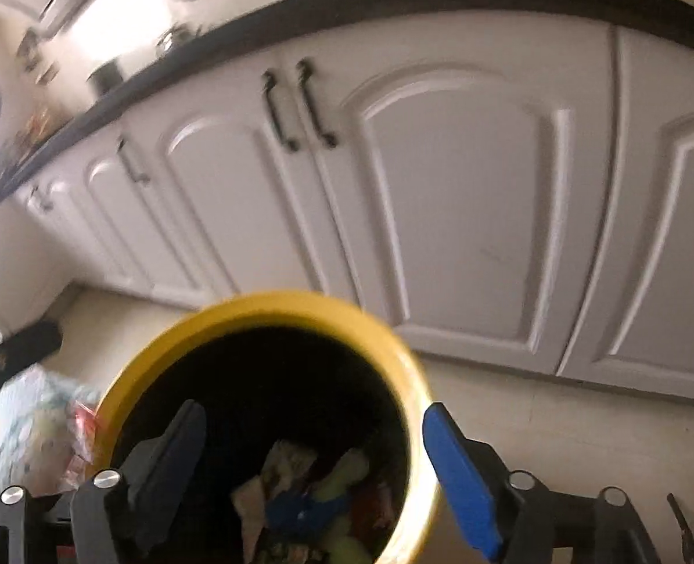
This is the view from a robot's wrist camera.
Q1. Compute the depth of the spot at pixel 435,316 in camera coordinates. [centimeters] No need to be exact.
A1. 63 cm.

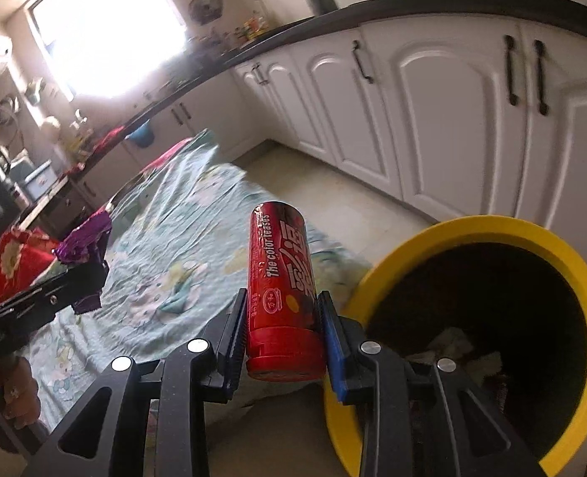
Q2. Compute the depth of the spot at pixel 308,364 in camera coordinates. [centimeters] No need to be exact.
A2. 8 cm.

